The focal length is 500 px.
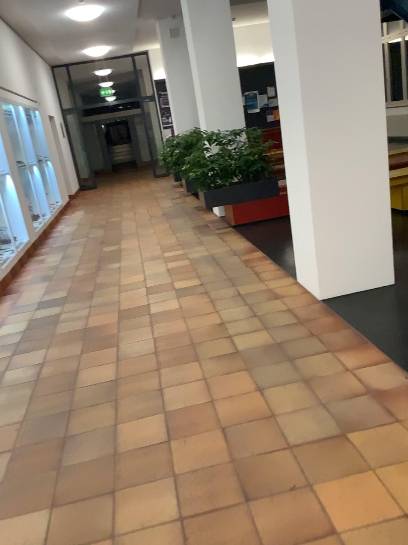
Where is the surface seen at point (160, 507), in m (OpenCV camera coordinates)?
(-0.17, 0.90, 1.91)

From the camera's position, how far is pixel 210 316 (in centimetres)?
369

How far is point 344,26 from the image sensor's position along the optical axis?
3196 millimetres

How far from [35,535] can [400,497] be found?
4.44 ft

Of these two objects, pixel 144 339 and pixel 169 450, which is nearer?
pixel 169 450

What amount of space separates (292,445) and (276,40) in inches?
98.5

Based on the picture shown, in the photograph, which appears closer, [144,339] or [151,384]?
[151,384]

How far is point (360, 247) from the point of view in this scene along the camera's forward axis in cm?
365

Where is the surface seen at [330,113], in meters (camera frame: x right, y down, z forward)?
(0.84, -1.06, 3.33)

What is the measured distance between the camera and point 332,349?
2.91 metres

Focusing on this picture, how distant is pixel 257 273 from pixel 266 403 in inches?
81.3

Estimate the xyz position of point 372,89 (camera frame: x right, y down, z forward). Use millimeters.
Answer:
(1132, -1225, 3345)

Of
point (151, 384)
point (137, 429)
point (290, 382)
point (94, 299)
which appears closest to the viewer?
point (137, 429)

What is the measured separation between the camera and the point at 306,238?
11.8ft

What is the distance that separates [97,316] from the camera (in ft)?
13.3

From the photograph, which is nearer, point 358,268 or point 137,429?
point 137,429

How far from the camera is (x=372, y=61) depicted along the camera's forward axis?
3283 millimetres

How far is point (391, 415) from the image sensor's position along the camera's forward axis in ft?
7.25

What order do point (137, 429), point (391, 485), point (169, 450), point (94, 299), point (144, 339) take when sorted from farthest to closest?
point (94, 299) → point (144, 339) → point (137, 429) → point (169, 450) → point (391, 485)

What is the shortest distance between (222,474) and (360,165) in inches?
93.0

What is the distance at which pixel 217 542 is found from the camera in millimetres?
1701

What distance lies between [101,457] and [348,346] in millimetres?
1508

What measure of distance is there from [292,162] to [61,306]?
7.67 feet
